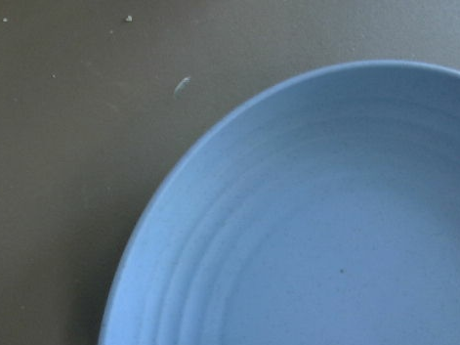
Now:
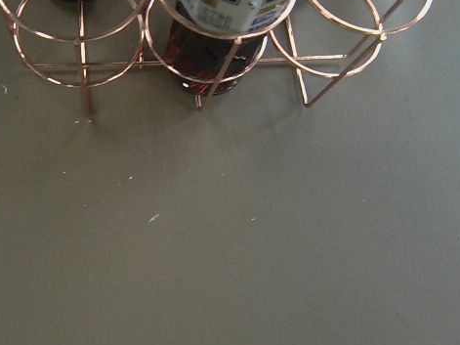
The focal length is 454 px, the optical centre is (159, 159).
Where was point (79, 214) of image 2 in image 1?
[47, 92]
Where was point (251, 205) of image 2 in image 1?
[339, 45]
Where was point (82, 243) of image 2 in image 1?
[61, 143]
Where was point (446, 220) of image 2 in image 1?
out of view
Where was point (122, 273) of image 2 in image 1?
[144, 185]
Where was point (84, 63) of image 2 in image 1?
out of view
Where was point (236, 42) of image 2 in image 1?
out of view
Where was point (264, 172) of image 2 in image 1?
out of view
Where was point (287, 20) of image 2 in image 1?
out of view
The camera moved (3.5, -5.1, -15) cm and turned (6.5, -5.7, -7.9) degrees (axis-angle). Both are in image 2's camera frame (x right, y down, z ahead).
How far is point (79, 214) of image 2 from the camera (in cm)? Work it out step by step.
In image 1: (47, 92)
Lens distortion: small
Corrected for the turn = (47, 92) rotated by (-6.5, 5.7, 7.9) degrees = (101, 133)
Parallax in y = 133 − 214 = -81 px
Pixels from centre = 133 − 159 = -26 px
Depth = (focal length × move down − pixels from centre × move ahead) / parallax = (454 × (-5.1) − (-26) × (-15)) / (-81) = (-2315.4 − 390) / (-81) = -2705.4 / (-81) = 33.4 cm
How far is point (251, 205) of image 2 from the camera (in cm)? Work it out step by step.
In image 1: (339, 45)
Lens distortion: small
Corrected for the turn = (339, 45) rotated by (-6.5, 5.7, 7.9) degrees = (400, 124)
Parallax in x = 400 − 251 = 149 px
Pixels from centre = 400 − 159 = 241 px
Depth = (focal length × move right − pixels from centre × move ahead) / parallax = (454 × 3.5 − 241 × (-15)) / 149 = (1589 − (-3615)) / 149 = 5204 / 149 = 34.9 cm
